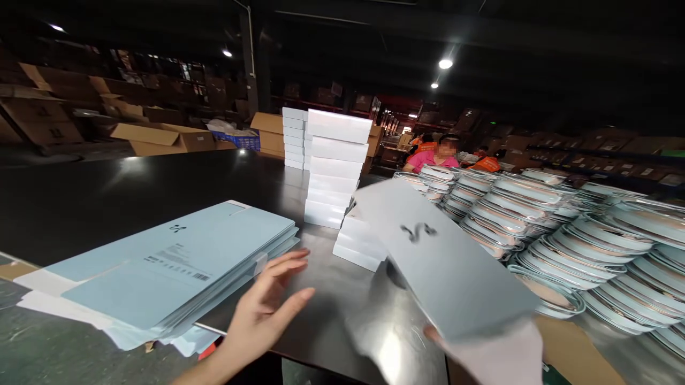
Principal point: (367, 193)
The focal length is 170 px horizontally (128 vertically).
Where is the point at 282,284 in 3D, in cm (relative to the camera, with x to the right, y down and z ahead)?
(-12.2, 17.3, 24.3)

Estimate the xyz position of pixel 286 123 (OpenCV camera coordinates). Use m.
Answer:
(-0.501, -0.580, 1.051)

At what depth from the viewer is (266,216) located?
46.8 cm

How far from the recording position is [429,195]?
729mm

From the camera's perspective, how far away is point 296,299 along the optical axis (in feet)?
0.616

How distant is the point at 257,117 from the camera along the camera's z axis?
196.4 centimetres

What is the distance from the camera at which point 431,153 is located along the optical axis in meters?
1.465

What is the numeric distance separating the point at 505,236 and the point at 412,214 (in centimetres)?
50.8

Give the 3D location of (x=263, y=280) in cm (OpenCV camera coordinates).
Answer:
(-11.8, 13.0, 19.2)

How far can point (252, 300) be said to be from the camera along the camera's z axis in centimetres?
18.0

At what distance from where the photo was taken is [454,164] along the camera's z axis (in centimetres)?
142.8

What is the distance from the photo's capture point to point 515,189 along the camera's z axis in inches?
18.22

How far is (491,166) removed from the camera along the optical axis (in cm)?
314.9
